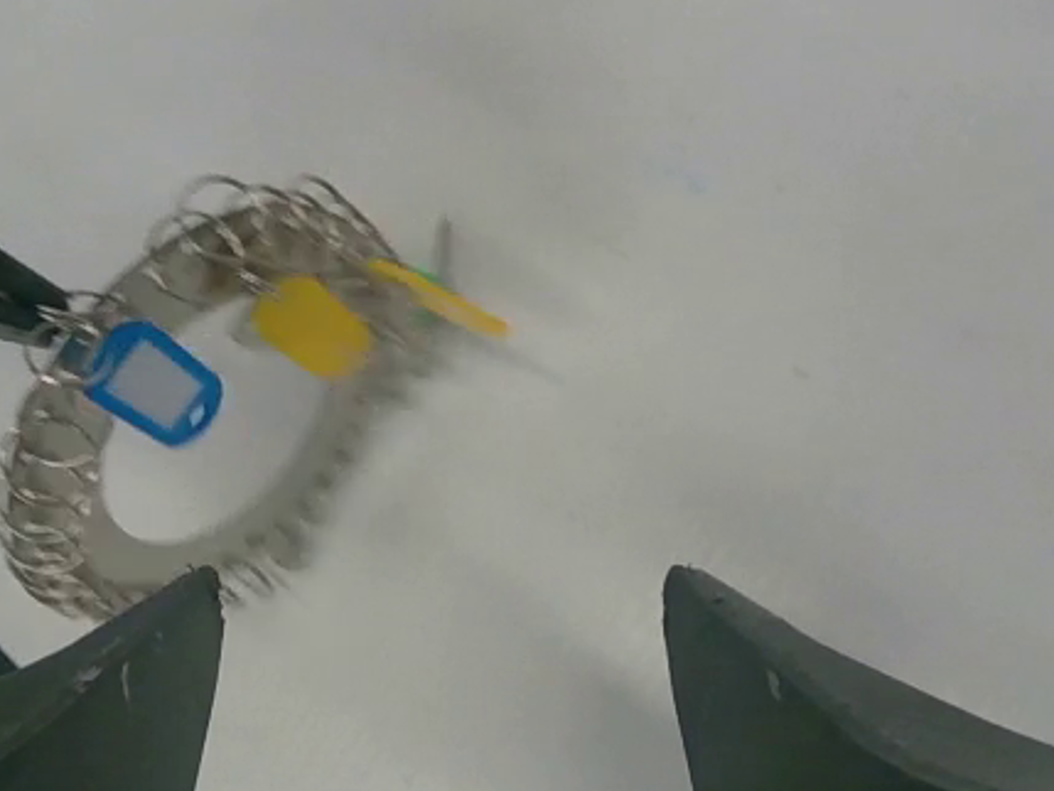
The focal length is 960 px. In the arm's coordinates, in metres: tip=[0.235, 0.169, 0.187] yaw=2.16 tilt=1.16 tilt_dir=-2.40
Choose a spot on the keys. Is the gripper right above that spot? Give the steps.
Keys: pixel (310, 325)
Going straight down, the gripper lands at: (632, 661)
Gap right in the picture ≈ -0.068 m
Gap up in the picture ≈ 0.089 m
Picture right, in the arm's axes = (cos(yaw), sin(yaw)) = (cos(2.16), sin(2.16)) = (-0.556, 0.831)
Picture up, in the arm's axes = (-sin(yaw), cos(yaw)) = (-0.831, -0.556)
Move = gap right · picture right + gap up · picture up = -0.068 · (-0.556, 0.831) + 0.089 · (-0.831, -0.556) = (-0.036, -0.106) m
Goal = tip + move = (0.235, 0.169) + (-0.036, -0.106) = (0.199, 0.063) m
Distance to move = √((-0.036)² + (-0.106)²) = 0.112 m
Lined up (within 0.02 m)? 0.112 ≥ 0.02, so no
